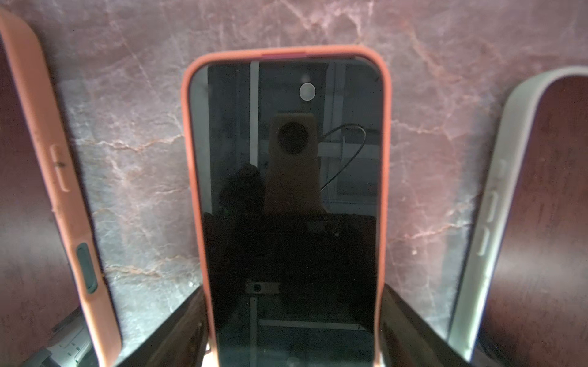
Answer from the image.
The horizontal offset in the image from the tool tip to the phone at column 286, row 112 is 0.002 metres left.
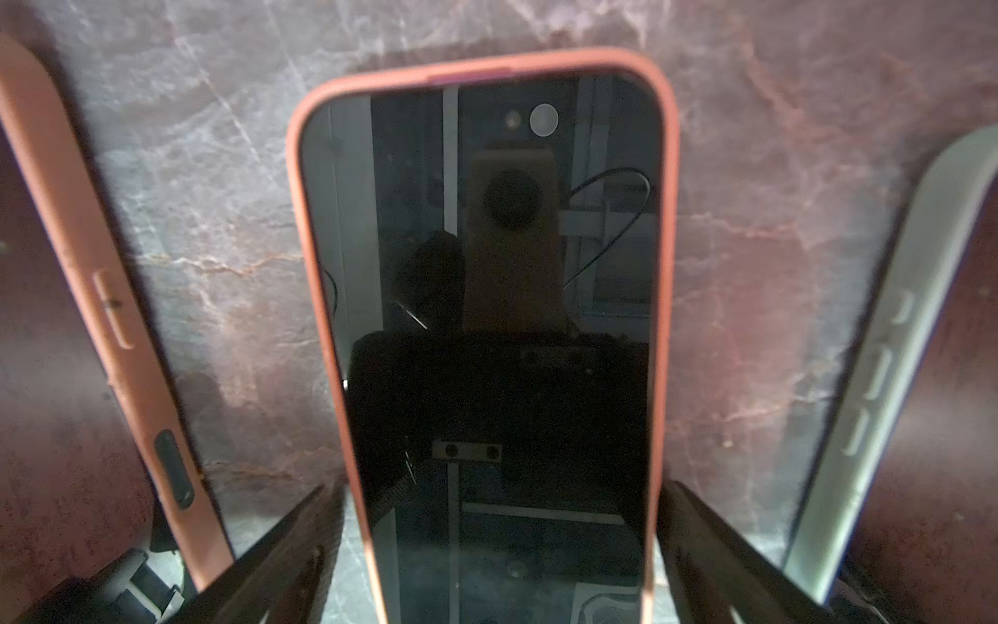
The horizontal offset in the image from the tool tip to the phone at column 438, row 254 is 0.012 metres left.
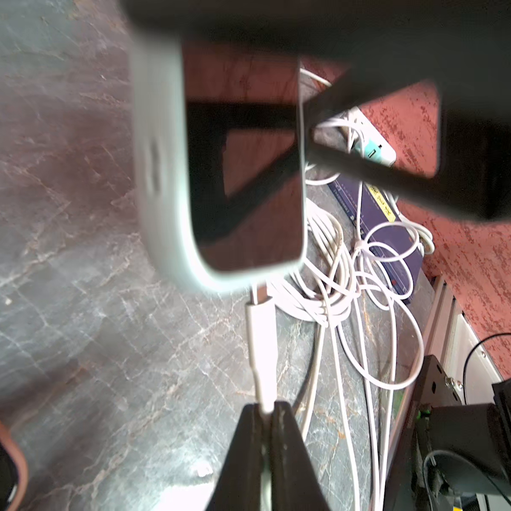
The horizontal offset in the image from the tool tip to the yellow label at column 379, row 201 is 0.166 metres right.
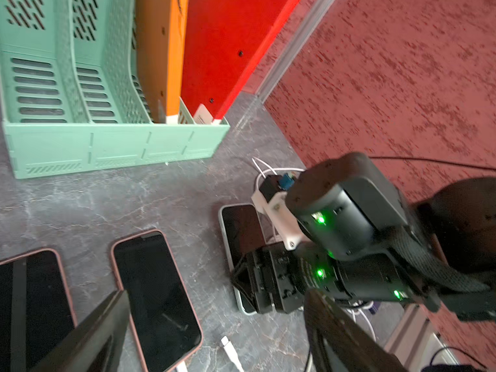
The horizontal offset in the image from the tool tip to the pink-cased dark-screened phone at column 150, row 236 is 0.093 metres left.
